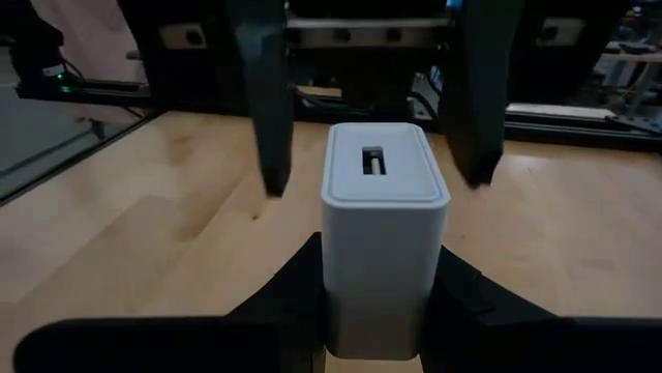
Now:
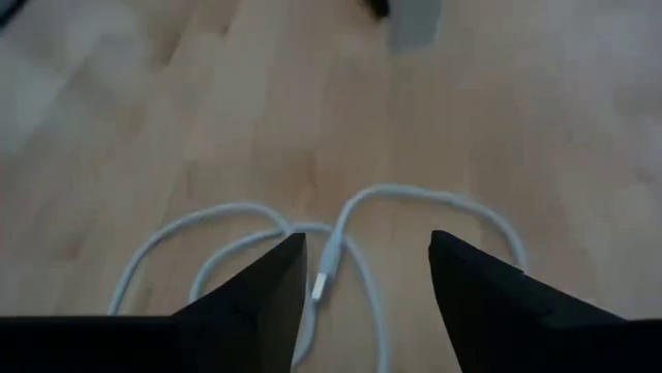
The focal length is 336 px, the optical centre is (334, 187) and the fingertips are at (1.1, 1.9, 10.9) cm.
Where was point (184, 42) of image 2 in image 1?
[217, 218]
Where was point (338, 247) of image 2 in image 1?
out of view
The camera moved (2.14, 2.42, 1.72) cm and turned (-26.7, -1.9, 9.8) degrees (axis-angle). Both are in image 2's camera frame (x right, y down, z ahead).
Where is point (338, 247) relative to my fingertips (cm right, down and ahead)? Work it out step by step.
Match in image 1: out of view, so can't triangulate
Depth by eye ≈ 16.5 cm
Right of the camera = (x − centre x) × depth ÷ focal length = (338 − 334) × 16.5 ÷ 336 = 0.2 cm
Down from the camera = (y − centre y) × depth ÷ focal length = (247 − 187) × 16.5 ÷ 336 = 2.9 cm
From the fingertips = (right, down, depth) − fingertips = (0.2, 2.9, 16.5) − (1.1, 1.9, 10.9) = (-0.9, 1.0, 5.6) cm
Between the fingers? no
